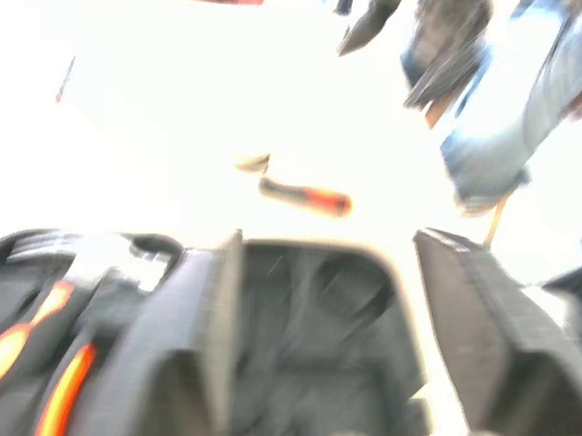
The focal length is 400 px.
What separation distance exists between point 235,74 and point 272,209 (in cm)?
21.9

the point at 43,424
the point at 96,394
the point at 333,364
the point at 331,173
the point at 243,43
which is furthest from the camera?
the point at 243,43

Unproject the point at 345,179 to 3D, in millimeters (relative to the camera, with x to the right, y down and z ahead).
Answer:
(50, -35, 365)

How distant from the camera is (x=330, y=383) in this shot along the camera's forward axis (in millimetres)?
235

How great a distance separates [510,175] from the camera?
92.5 centimetres

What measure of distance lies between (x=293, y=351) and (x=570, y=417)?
0.169 metres

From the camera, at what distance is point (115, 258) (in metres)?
0.264

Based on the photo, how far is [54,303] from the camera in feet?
0.779

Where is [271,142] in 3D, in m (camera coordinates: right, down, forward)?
(-0.018, -0.073, 0.386)

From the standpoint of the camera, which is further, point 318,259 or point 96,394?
point 318,259

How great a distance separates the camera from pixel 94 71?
16.25 inches

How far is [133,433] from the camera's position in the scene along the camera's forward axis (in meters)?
0.083

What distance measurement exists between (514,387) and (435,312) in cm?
2.5

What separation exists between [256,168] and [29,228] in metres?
0.178

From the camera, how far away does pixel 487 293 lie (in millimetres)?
80

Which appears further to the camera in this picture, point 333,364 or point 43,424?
point 333,364

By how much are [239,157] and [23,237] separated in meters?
0.180

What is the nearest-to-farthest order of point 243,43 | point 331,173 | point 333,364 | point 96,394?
point 96,394 < point 333,364 < point 331,173 < point 243,43

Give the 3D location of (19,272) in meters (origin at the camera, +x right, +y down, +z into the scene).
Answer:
(-0.175, 0.035, 0.254)

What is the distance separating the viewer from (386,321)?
0.256 m

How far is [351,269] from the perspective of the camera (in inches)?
11.13

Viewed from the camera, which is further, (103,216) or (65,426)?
(103,216)

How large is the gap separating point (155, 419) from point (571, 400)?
0.095 metres
